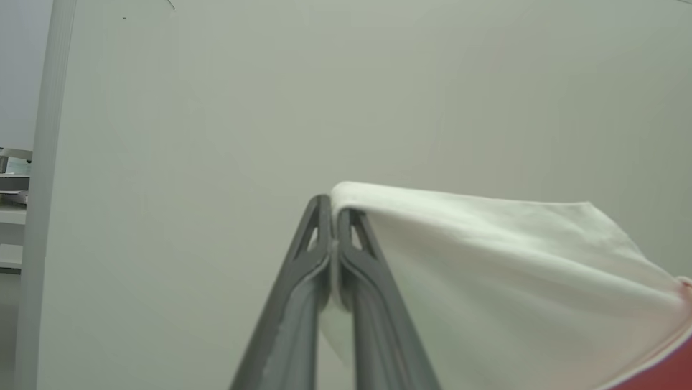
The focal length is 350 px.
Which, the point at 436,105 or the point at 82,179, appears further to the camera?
the point at 436,105

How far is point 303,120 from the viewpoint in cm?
41.1

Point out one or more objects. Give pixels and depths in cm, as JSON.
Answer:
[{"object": "pale wall", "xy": [363, 79], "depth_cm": 42.4}]

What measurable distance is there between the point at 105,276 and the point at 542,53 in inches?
23.84

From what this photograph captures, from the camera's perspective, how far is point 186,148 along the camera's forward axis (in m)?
0.385

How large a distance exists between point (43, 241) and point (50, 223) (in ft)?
0.074

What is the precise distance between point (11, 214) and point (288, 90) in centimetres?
39.1

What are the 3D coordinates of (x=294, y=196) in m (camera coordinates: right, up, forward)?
(-0.061, -0.001, 0.413)

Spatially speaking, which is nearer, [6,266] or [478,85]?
[478,85]

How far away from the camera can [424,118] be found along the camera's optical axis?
442 millimetres

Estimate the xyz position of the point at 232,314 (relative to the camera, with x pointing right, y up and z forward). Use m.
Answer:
(-0.132, -0.139, 0.405)

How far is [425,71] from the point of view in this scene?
43.9 cm

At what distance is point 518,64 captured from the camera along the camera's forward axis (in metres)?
0.466

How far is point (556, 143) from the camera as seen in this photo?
0.483 meters

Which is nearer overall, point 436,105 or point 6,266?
point 436,105

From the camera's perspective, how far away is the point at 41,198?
0.357m

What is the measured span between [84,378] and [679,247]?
0.814 meters

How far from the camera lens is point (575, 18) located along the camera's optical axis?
0.481 metres
